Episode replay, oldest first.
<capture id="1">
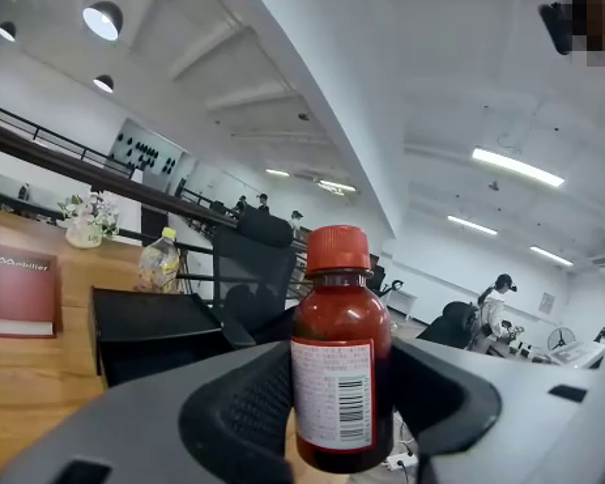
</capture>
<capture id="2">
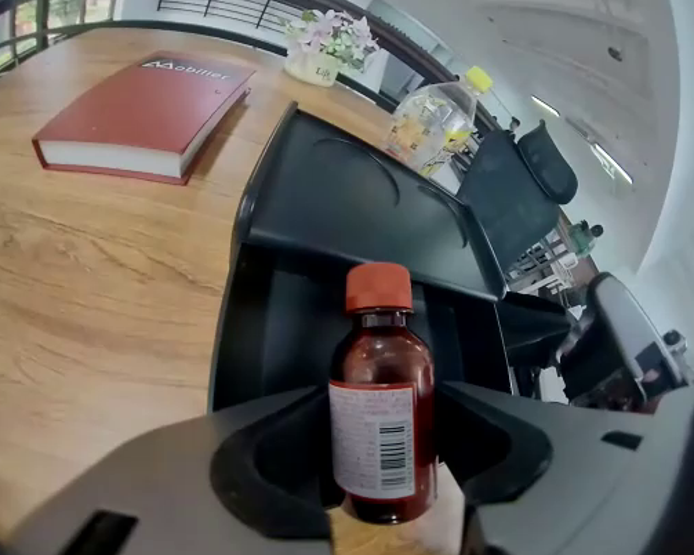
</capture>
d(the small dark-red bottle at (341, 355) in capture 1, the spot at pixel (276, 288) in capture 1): 1.09m.
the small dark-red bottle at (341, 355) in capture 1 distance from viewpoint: 0.07m.
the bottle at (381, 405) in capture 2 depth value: 0.07m.
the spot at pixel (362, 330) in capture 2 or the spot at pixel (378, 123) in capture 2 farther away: The spot at pixel (378, 123) in capture 2.
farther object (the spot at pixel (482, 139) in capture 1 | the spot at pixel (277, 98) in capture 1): The spot at pixel (277, 98) in capture 1.
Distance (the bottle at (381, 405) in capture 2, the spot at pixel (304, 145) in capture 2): 0.17m.
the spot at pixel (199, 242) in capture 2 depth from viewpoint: 0.15m.
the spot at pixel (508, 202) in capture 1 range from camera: 2.69m.
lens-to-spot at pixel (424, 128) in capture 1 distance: 2.56m.
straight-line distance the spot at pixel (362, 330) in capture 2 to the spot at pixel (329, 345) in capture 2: 0.08m.
